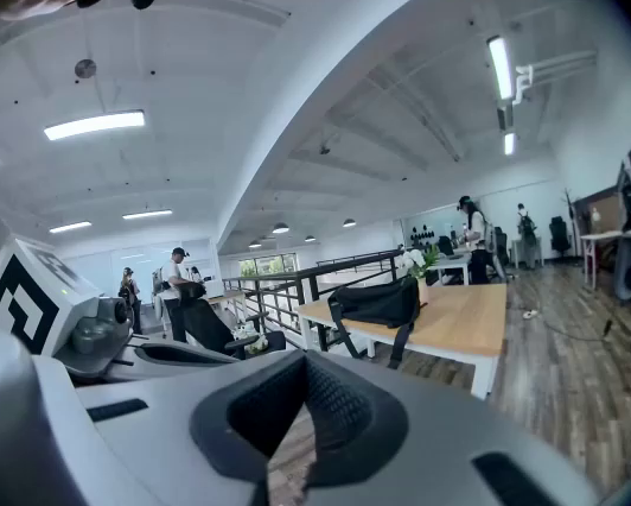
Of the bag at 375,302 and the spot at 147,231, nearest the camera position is the bag at 375,302.
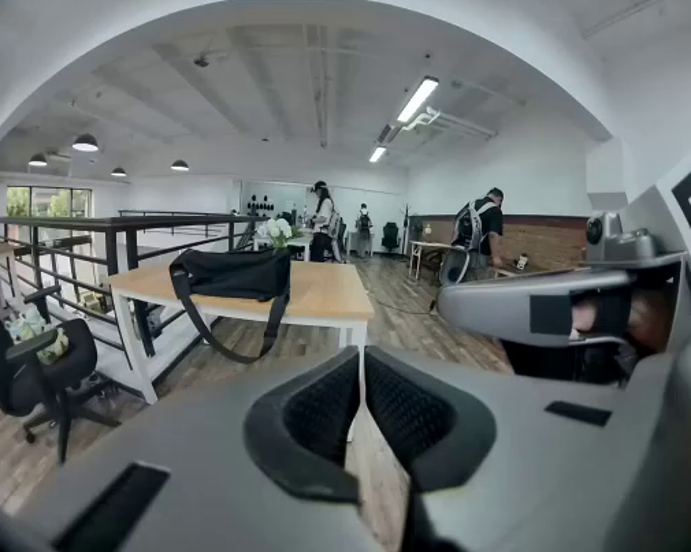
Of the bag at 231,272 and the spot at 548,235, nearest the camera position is the bag at 231,272.
